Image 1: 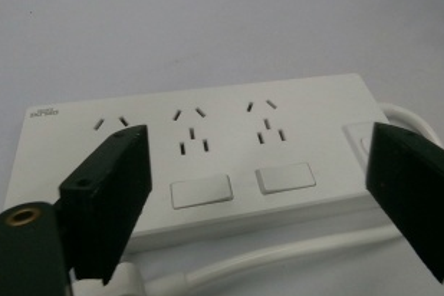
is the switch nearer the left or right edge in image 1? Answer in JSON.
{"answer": "right"}
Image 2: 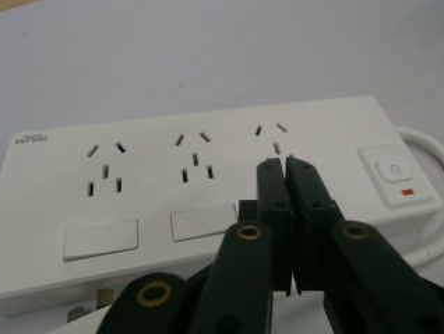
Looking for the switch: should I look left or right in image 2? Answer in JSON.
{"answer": "left"}
